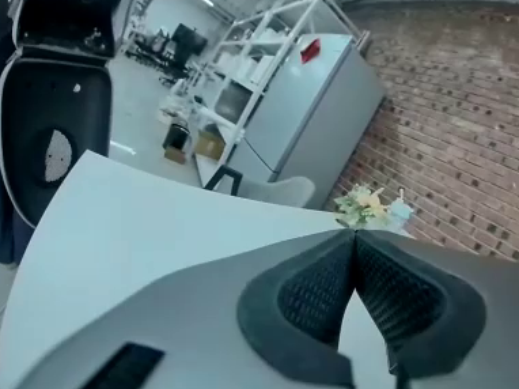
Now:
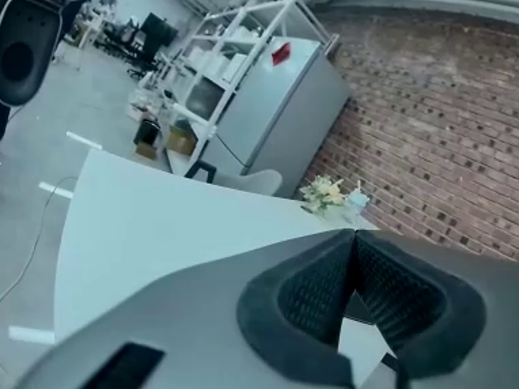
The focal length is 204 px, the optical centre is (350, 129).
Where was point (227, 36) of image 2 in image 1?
[254, 39]
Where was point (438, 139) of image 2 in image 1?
[486, 140]
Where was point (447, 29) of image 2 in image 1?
[487, 18]
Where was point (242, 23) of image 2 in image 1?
[269, 26]
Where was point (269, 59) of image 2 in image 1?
[298, 57]
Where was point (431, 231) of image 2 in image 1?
[480, 245]
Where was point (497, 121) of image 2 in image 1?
out of view
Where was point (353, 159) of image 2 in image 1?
[391, 164]
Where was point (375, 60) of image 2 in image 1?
[410, 56]
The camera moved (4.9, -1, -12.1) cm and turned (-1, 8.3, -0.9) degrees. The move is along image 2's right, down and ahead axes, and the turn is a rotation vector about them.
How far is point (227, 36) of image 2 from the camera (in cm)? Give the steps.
Match in image 1: (254, 39)
Lens distortion: too large to triangulate
Estimated depth ≈ 191.8 cm
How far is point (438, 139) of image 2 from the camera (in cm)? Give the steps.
Match in image 1: (486, 140)
Lens distortion: too large to triangulate
Estimated depth ≈ 127.6 cm
